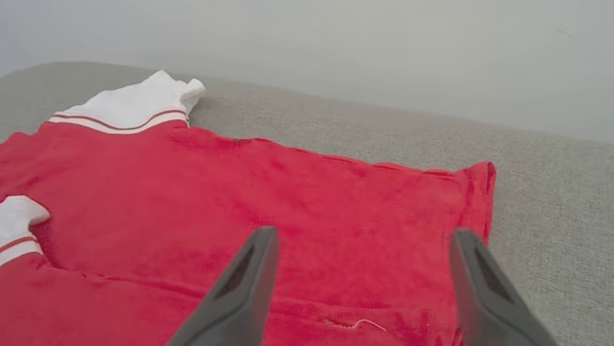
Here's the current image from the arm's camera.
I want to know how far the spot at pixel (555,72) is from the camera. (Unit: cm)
approximately 49.4 cm
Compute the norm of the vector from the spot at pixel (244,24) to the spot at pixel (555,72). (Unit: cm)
approximately 43.9 cm
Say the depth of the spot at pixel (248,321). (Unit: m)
approximately 0.084 m
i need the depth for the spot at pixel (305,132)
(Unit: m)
approximately 0.402 m
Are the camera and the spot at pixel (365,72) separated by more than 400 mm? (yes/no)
yes
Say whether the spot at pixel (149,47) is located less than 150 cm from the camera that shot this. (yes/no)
yes
